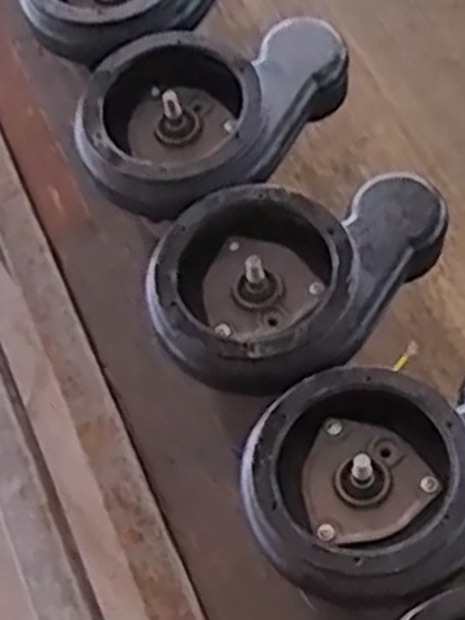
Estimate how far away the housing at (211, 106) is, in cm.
56.0
